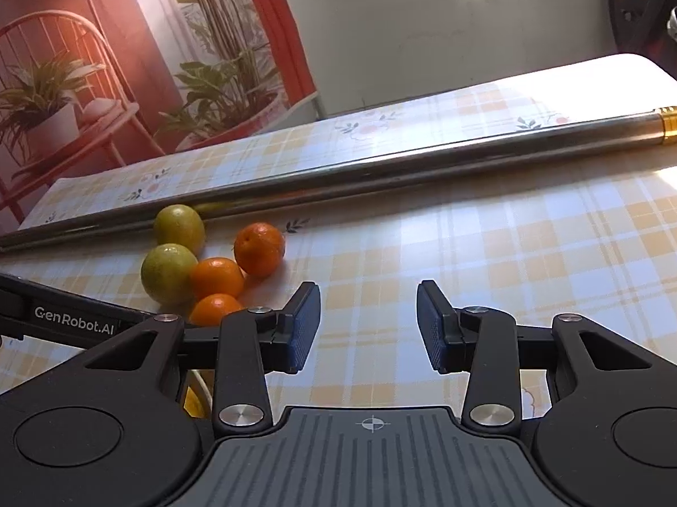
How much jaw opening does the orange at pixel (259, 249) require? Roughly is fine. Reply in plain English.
From the image, the width of the orange at pixel (259, 249) is estimated at 4 cm.

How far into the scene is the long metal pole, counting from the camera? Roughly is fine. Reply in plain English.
The long metal pole lies at roughly 32 cm from the camera.

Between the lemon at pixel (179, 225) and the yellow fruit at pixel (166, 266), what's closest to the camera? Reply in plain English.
Of the lemon at pixel (179, 225) and the yellow fruit at pixel (166, 266), the shallower in depth is the yellow fruit.

